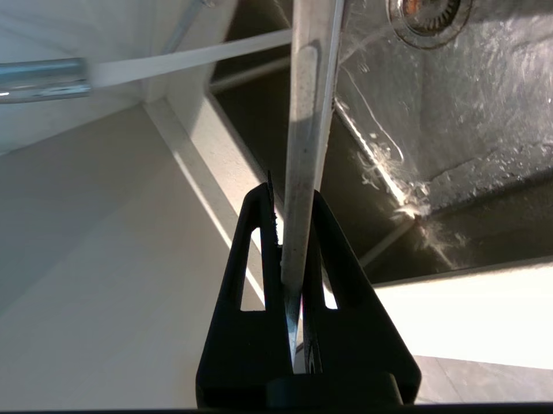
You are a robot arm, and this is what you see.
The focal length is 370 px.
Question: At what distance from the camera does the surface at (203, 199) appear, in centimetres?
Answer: 74.0 centimetres

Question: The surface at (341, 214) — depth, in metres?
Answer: 0.657 metres

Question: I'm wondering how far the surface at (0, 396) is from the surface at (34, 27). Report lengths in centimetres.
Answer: 54.1 centimetres

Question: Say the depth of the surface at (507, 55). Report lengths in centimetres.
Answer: 46.8 centimetres

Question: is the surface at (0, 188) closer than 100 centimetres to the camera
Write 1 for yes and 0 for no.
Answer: 1

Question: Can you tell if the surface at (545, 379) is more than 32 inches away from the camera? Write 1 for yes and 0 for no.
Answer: 1

